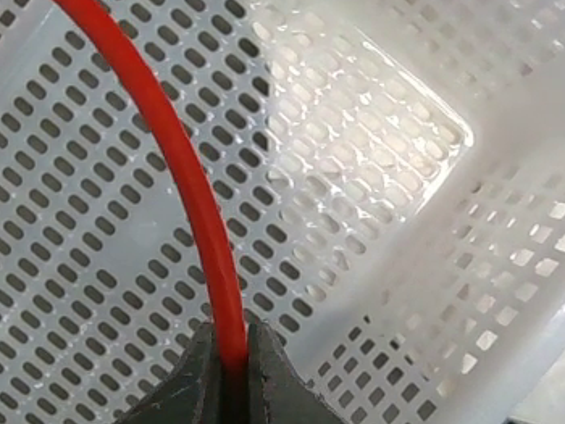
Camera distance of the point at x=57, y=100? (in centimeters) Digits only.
28.7
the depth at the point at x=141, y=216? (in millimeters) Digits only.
290
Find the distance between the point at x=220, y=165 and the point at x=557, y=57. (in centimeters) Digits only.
14.3
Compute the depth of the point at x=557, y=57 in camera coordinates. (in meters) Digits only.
0.235
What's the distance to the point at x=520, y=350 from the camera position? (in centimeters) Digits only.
19.8
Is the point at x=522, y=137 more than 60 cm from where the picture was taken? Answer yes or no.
no
